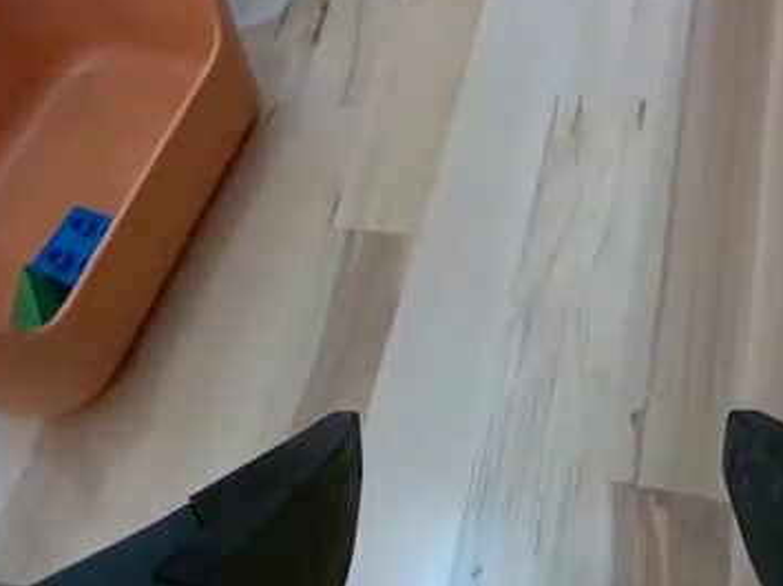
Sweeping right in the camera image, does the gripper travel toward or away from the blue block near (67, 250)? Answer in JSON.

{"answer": "away from"}

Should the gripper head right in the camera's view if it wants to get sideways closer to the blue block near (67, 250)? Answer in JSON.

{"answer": "no"}

